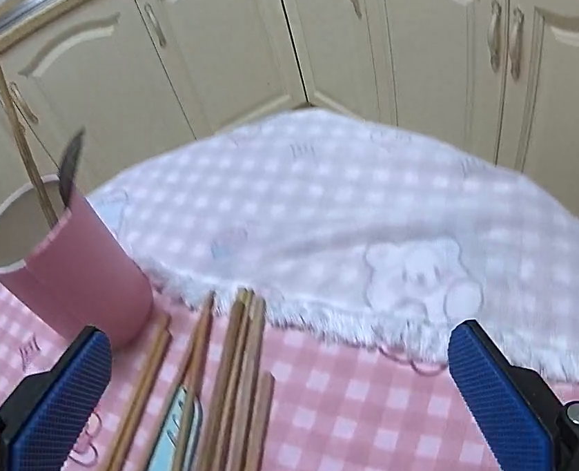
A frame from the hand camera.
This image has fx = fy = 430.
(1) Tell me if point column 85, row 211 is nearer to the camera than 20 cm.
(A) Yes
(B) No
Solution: B
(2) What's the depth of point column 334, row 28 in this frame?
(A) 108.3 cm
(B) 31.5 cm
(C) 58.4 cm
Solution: A
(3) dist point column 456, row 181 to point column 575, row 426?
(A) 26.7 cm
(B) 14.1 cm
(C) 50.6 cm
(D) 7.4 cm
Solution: A
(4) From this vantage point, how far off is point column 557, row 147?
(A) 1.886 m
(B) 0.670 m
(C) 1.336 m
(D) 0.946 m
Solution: B
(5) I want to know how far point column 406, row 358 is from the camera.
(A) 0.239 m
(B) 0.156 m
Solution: A
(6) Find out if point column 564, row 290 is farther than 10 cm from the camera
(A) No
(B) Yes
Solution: B
